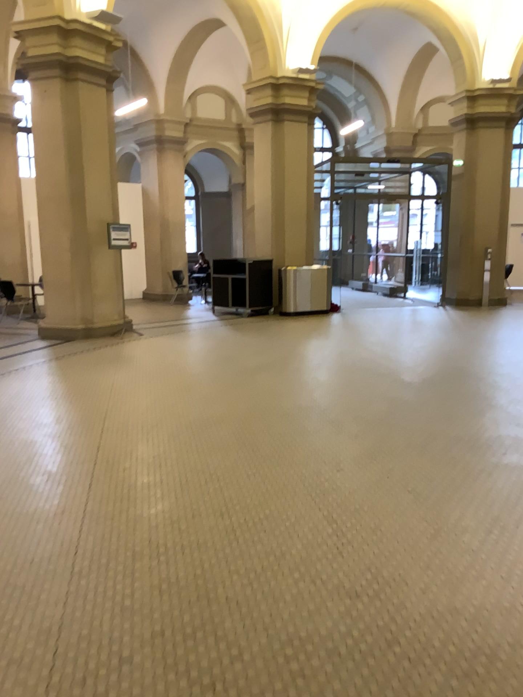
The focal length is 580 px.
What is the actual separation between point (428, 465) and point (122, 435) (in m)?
2.28

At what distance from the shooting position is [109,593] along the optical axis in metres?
2.49

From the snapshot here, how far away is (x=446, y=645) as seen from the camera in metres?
2.15

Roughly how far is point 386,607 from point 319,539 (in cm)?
60

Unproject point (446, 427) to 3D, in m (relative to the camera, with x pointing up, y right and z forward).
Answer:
(-0.64, 1.46, 4.59)

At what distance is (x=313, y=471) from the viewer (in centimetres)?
378

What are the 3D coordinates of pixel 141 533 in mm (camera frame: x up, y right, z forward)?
(-975, -629, 3000)

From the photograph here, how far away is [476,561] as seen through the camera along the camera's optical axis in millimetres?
2723

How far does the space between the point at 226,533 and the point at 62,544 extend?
0.82 metres

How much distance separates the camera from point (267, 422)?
479 cm

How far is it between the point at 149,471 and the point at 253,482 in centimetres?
72

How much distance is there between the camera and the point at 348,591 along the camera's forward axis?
2490mm

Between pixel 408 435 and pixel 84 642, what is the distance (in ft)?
9.51

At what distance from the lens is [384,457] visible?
13.1 feet

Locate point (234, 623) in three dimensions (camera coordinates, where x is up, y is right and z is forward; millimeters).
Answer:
(-1097, -112, 2281)

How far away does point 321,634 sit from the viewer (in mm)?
2213

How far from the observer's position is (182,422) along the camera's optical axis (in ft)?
15.7
